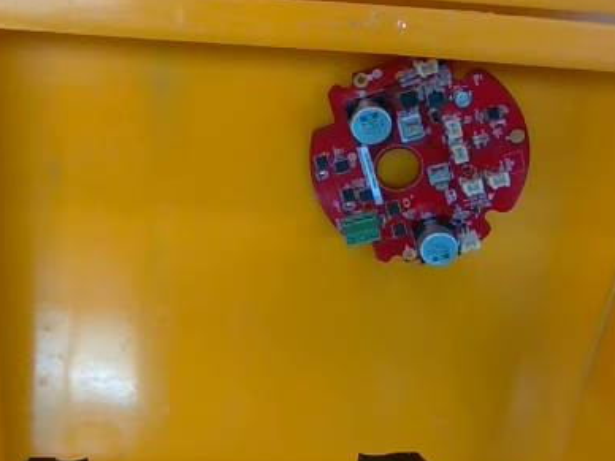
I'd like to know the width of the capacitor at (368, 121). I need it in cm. I'd put it at 1.6cm.
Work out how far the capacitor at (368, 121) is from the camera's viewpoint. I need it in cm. Estimated at 24.8cm.
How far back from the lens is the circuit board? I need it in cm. 26.1cm from the camera.
